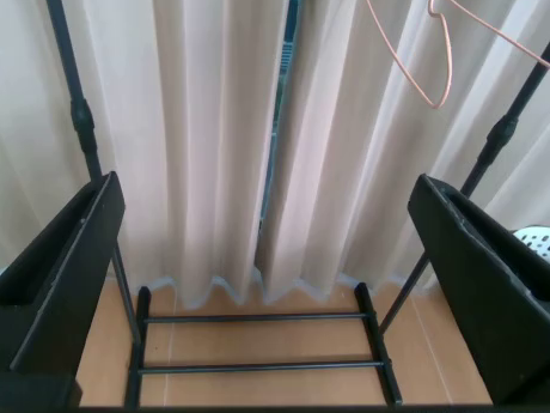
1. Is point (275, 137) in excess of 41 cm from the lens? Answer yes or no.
yes
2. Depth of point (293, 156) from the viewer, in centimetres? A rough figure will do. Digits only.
90
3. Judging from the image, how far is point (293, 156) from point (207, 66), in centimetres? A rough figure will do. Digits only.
27
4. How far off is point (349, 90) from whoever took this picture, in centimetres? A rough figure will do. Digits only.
85
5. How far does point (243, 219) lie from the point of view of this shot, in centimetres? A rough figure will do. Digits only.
106
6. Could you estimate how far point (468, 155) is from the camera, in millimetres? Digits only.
1051
